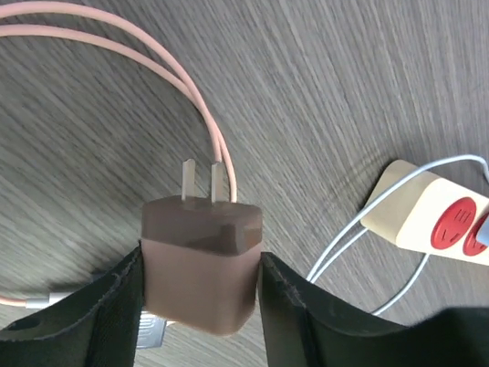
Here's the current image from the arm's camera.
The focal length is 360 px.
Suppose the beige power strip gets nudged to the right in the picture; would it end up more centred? no
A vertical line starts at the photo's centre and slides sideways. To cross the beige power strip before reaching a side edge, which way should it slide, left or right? right
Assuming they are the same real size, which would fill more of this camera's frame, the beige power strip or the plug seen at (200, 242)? the plug
